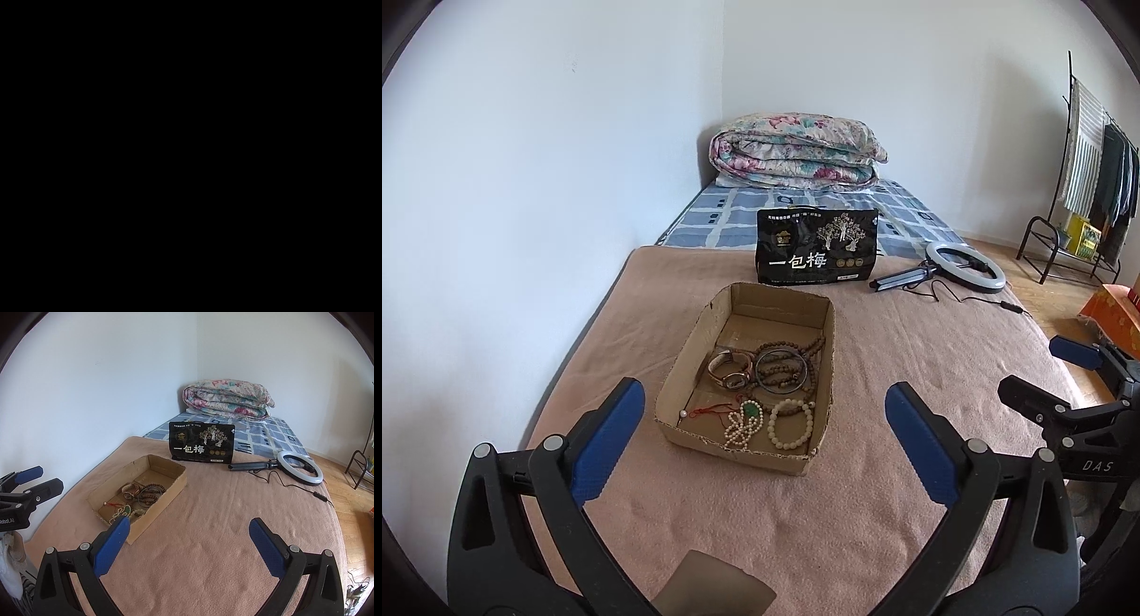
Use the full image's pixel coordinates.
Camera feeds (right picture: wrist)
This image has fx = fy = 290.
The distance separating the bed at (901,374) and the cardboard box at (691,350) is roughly 30.1 cm.
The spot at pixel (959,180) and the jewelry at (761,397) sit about 193.5 cm from each other.
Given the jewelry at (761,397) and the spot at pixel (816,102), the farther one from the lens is the spot at pixel (816,102).
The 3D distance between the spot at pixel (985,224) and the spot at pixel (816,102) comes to 145.8 cm.
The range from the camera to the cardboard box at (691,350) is 35.6 cm.
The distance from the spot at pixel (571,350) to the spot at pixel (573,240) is 18.7 cm.
